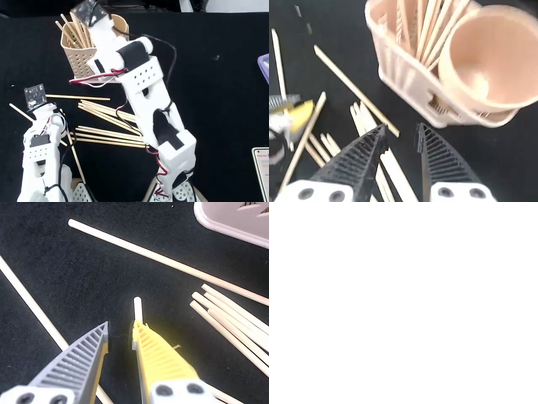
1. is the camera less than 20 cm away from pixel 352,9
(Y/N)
N
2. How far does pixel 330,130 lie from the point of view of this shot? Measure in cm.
approximately 29 cm
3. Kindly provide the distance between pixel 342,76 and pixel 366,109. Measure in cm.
approximately 6 cm
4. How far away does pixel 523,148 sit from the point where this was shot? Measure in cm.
approximately 30 cm
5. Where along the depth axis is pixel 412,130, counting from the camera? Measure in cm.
approximately 30 cm
